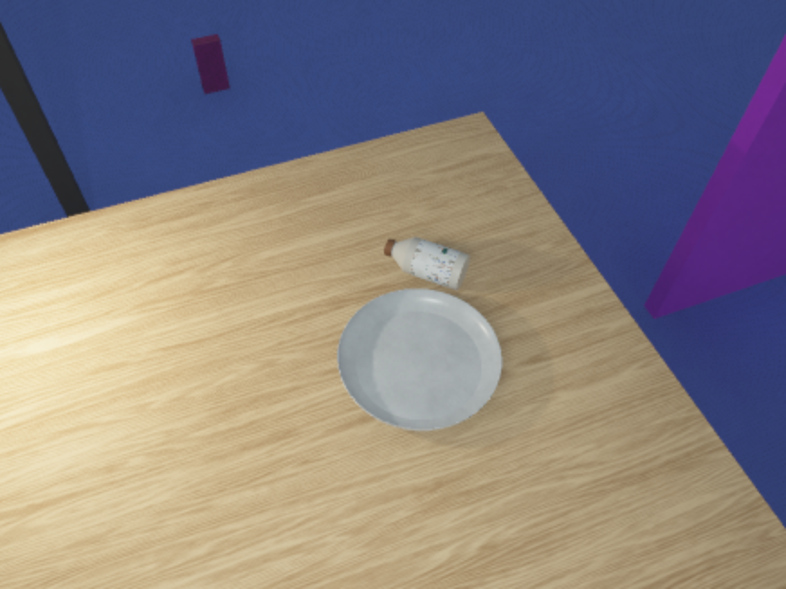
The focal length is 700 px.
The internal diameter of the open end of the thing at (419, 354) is 10.0 in.
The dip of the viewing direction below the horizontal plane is 54 degrees.
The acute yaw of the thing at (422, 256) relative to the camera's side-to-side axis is 24 degrees.
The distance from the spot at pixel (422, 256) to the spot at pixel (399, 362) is 7.3 in.
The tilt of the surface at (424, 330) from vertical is 90 degrees.
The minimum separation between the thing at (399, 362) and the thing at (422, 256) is 0.7 in.
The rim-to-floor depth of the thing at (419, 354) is 1.0 in.
